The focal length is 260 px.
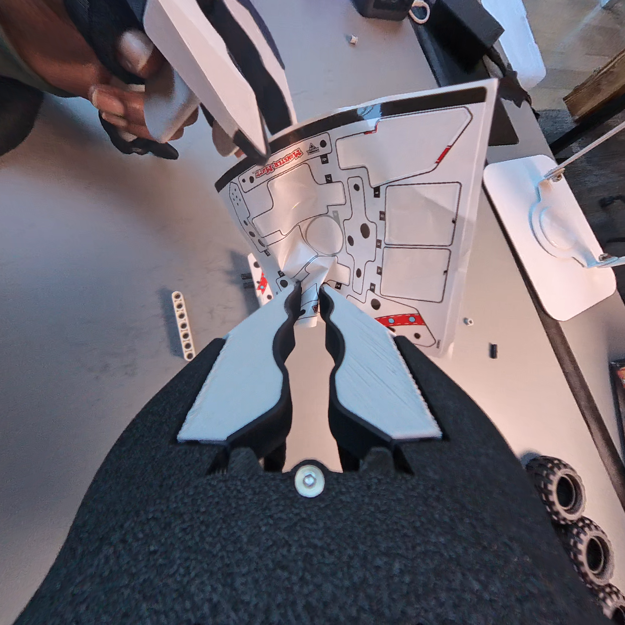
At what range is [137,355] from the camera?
7.71 inches

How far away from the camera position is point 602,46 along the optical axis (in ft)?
7.08

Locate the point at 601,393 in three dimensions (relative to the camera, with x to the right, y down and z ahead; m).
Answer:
(0.360, 0.101, 0.327)

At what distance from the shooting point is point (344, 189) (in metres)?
0.12

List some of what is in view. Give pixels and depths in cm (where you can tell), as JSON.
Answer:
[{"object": "spotted white panel", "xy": [258, 280]}, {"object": "grey table", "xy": [84, 243], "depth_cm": 20.1}]

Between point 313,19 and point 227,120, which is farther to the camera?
point 313,19

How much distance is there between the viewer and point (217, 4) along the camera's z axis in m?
0.13

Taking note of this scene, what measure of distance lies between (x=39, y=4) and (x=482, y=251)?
399 mm

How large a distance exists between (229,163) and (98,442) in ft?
0.82

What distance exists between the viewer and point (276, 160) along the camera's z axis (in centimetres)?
12.2

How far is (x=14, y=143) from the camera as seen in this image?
0.654 feet

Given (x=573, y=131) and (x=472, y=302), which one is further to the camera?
(x=573, y=131)

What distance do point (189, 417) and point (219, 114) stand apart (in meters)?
0.12

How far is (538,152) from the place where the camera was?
15.72 inches

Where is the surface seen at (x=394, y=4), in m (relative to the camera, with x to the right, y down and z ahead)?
(0.106, -0.401, 0.340)

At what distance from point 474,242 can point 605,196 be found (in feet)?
7.60

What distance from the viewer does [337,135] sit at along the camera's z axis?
0.358ft

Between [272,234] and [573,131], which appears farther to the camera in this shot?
[573,131]
